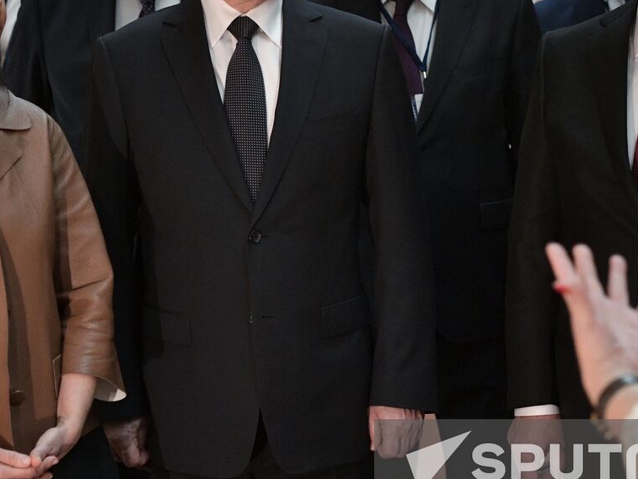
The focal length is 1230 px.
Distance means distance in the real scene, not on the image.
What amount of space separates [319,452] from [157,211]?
0.61 metres

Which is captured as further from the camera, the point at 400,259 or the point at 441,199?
the point at 441,199

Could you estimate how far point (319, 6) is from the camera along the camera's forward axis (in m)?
2.73

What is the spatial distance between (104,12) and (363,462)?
1.67 meters

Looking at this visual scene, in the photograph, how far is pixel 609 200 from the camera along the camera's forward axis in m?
2.48

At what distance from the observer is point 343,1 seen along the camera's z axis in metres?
3.48

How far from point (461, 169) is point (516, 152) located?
0.21 metres

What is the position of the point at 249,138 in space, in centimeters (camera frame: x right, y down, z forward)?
(-15, -21, 257)

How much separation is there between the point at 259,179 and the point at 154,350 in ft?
1.41

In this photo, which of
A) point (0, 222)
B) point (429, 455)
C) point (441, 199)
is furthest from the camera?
point (429, 455)

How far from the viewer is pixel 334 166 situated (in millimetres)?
2562

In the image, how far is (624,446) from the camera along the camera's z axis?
1.35m

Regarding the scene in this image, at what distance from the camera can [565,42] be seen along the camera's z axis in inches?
103

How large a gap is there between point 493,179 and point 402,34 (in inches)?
19.2

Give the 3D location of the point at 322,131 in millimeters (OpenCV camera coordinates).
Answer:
(7, -225, 2555)

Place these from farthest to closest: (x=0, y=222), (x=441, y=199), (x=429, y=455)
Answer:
(x=429, y=455), (x=441, y=199), (x=0, y=222)

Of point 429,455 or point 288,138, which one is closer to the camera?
point 288,138

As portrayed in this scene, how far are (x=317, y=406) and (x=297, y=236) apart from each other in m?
0.35

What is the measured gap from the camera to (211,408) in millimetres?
2567

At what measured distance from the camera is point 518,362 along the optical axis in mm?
2619

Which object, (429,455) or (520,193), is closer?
(520,193)

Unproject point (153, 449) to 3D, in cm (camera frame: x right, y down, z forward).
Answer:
(-35, 45, 266)

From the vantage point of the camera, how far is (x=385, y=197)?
2.59 m
